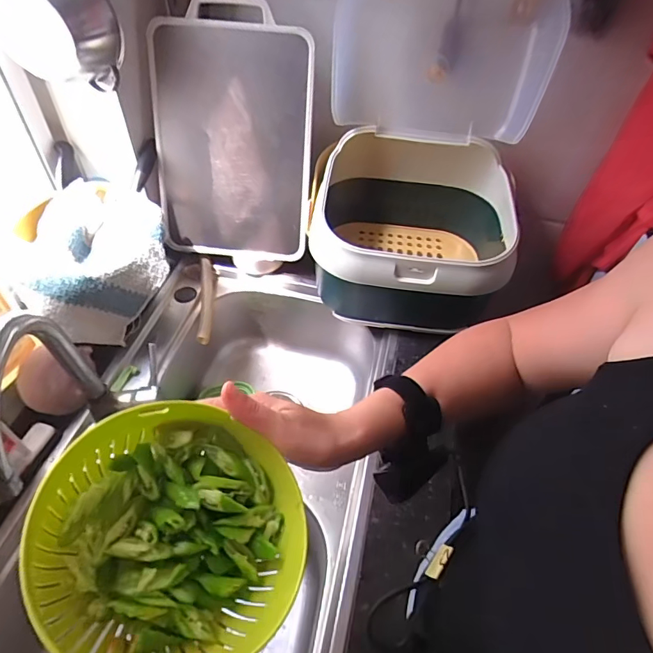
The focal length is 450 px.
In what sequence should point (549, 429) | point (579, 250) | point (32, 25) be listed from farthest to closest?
point (579, 250), point (32, 25), point (549, 429)

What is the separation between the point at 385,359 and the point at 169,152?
0.489m

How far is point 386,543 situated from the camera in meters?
0.536

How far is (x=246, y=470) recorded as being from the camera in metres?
0.321

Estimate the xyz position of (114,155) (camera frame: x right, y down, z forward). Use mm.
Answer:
(-346, -279, 739)

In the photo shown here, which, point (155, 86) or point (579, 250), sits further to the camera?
point (579, 250)

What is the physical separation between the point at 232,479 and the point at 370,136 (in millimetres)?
592

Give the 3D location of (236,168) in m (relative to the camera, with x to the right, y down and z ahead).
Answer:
(-0.147, -0.257, 0.738)

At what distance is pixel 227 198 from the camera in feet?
2.515

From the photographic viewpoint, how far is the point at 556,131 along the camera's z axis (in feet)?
2.458

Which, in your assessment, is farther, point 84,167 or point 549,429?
point 84,167

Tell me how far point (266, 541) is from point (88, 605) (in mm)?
109

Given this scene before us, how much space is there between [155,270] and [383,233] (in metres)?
0.430

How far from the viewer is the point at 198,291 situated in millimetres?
821

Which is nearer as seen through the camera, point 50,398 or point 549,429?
point 549,429

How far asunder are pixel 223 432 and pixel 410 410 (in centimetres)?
15.5

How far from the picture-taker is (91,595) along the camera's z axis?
26.7 cm

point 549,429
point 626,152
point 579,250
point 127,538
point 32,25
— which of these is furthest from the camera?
point 579,250

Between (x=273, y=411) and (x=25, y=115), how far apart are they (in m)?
0.640

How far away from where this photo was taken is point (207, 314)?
760 mm

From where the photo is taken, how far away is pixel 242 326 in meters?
0.885

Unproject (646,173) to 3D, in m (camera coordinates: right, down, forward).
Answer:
(0.455, -0.217, 0.644)

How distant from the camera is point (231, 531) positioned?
0.299 metres
